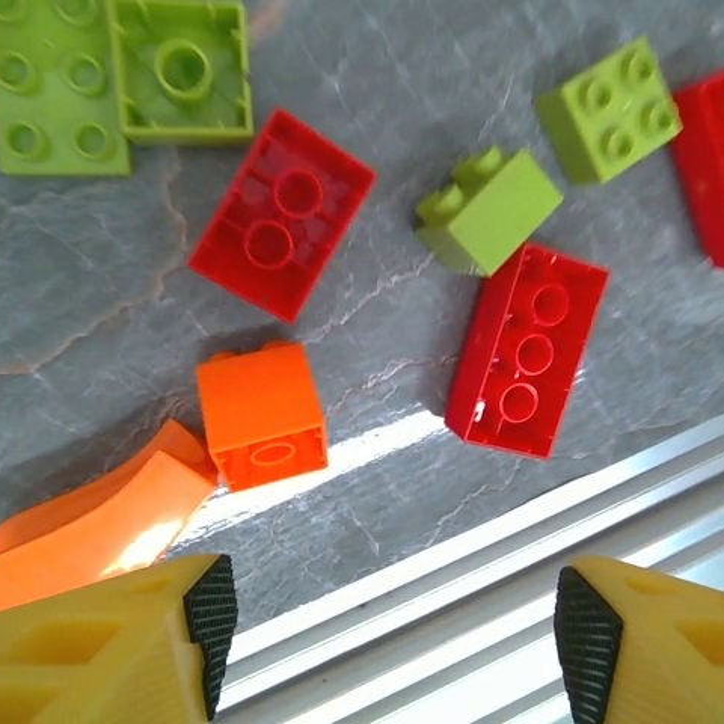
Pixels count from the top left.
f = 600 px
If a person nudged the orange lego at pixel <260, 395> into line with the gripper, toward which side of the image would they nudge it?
right
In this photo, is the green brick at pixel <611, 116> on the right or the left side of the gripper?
right
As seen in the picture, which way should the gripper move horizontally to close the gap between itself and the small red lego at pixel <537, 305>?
right
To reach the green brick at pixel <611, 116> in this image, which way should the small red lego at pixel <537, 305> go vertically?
up
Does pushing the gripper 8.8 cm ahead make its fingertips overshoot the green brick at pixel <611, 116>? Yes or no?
No
